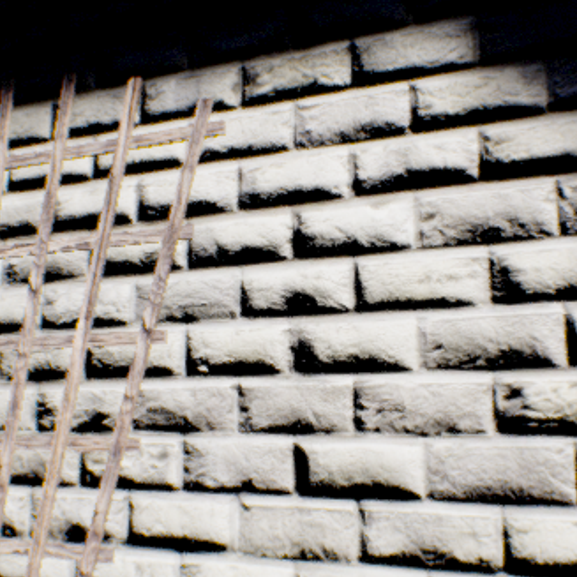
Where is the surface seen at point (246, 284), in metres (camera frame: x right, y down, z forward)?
(-0.08, -0.01, 1.20)

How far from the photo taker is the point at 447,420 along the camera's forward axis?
1.00 m

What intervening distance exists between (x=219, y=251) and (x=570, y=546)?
0.87 m

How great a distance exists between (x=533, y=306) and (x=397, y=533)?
1.58 ft

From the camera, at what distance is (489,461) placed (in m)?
0.97

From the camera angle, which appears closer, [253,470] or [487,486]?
[487,486]

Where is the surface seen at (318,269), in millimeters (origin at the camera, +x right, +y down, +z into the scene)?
(65, -39, 1145)

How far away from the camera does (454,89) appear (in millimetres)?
1096

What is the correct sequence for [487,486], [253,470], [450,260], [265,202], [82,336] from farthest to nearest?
1. [82,336]
2. [265,202]
3. [253,470]
4. [450,260]
5. [487,486]

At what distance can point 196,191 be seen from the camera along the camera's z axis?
4.20 ft

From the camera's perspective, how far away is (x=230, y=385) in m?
1.18

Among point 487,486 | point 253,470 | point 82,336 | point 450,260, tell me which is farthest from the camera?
point 82,336

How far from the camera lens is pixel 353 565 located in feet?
3.37

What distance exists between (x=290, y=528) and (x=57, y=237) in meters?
0.87

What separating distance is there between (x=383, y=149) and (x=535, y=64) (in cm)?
32

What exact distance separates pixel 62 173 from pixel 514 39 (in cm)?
107

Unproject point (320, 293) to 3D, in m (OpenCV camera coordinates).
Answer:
(0.07, 0.01, 1.14)

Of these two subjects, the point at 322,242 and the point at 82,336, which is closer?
the point at 322,242

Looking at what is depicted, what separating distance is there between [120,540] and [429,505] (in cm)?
66

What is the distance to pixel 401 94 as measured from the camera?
114 cm

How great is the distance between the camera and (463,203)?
1055 mm

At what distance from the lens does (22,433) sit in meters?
1.36

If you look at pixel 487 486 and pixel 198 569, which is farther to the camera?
pixel 198 569
